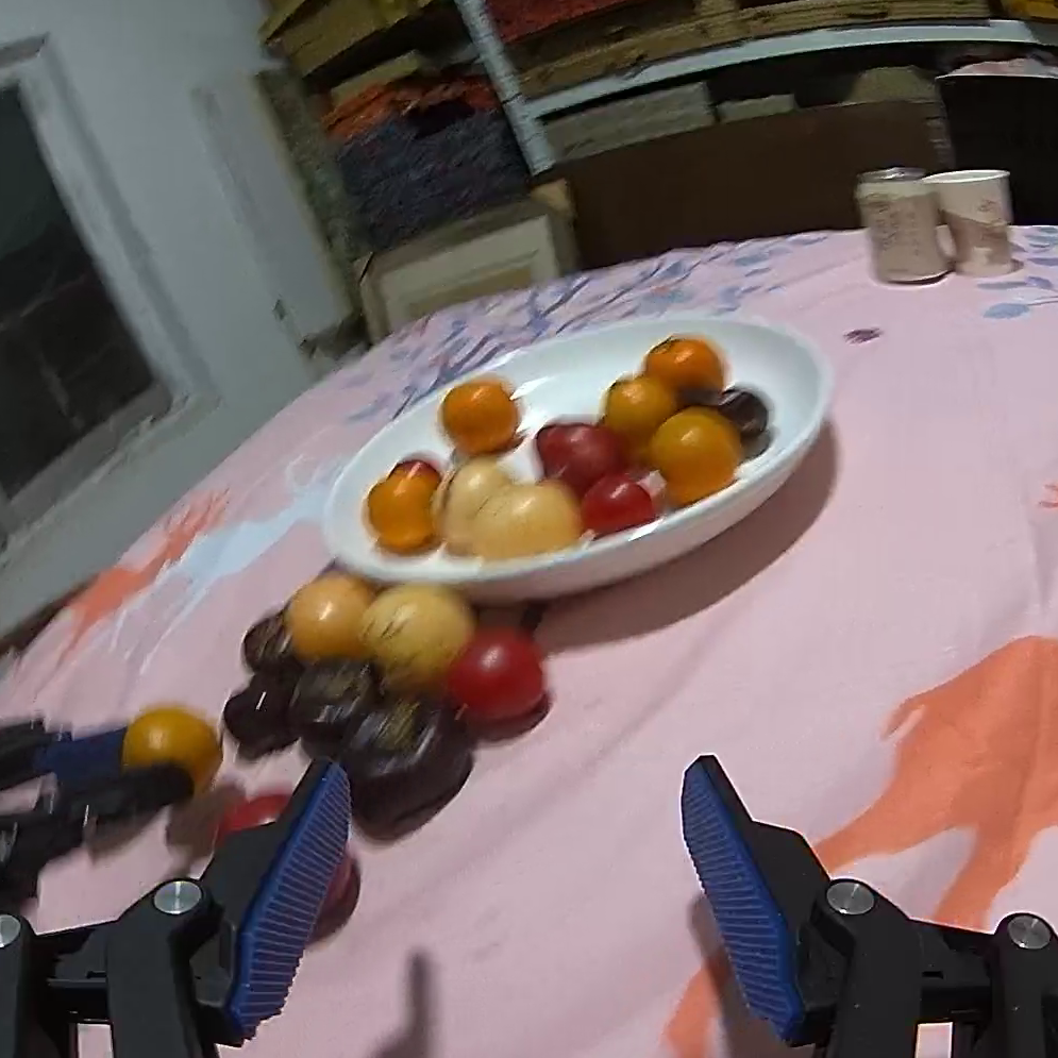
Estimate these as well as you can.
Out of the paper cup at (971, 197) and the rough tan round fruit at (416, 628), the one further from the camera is the paper cup.
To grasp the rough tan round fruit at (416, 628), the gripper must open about 3.5 cm.
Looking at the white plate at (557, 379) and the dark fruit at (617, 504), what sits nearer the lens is the dark fruit.
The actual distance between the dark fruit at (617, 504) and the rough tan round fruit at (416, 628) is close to 8.6 cm.
